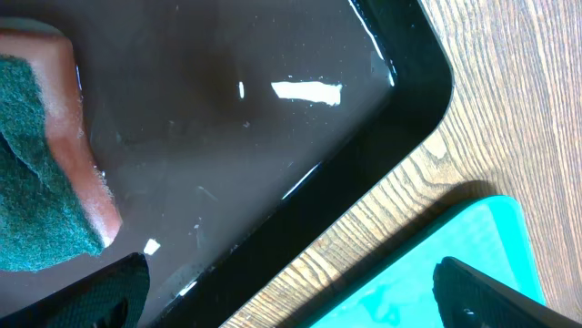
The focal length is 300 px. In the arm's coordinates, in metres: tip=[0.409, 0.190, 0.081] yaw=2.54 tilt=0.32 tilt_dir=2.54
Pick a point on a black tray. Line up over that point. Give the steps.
Black tray: pixel (272, 164)
Spot straight below the gripper: (243, 162)
Error right in the image: about 0.016 m
Error up in the image: about -0.004 m
Image right, in the arm's axes = (cos(yaw), sin(yaw)) = (cos(2.54), sin(2.54)) = (-0.824, 0.566)
Image up, in the arm's axes = (-sin(yaw), cos(yaw)) = (-0.566, -0.824)
Move = error right * image right + error up * image up = 0.016 * (-0.824, 0.566) + (-0.004) * (-0.566, -0.824) = (-0.011, 0.012) m
Goal = tip + move = (0.409, 0.190) + (-0.011, 0.012) = (0.398, 0.202) m
Length of the move = sqrt((-0.011)^2 + 0.012^2) = 0.016 m
Lined up to begin with (within 0.02 m)? 0.016 < 0.02, so yes
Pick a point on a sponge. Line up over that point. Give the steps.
Sponge: pixel (37, 182)
Spot straight below the gripper: (243, 162)
Error right in the image: about -0.086 m
Error up in the image: about 0.014 m (measured in the arm's xy plane; from this camera angle, the point appears below the landing spot)
Image right, in the arm's axes = (cos(yaw), sin(yaw)) = (cos(2.54), sin(2.54)) = (-0.824, 0.566)
Image up, in the arm's axes = (-sin(yaw), cos(yaw)) = (-0.566, -0.824)
Move = error right * image right + error up * image up = -0.086 * (-0.824, 0.566) + 0.014 * (-0.566, -0.824) = (0.063, -0.060) m
Goal = tip + move = (0.409, 0.190) + (0.063, -0.060) = (0.472, 0.130) m
Length of the move = sqrt(0.063^2 + (-0.060)^2) = 0.087 m
Lined up to begin with (within 0.02 m)? 0.087 >= 0.02, so no
